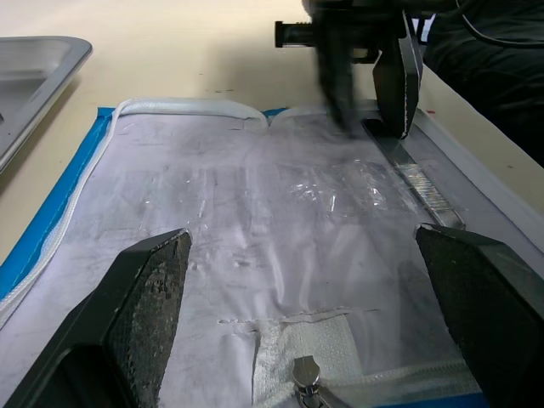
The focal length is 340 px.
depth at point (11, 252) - 4.8 inches
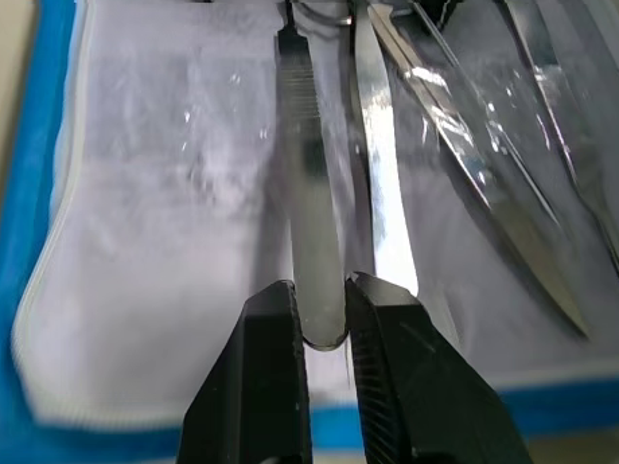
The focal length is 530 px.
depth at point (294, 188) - 4.9 inches
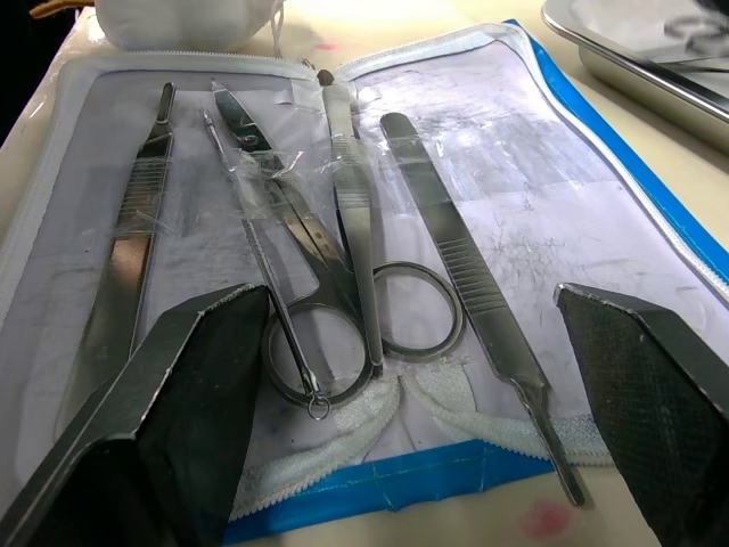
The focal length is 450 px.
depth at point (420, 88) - 6.5 inches
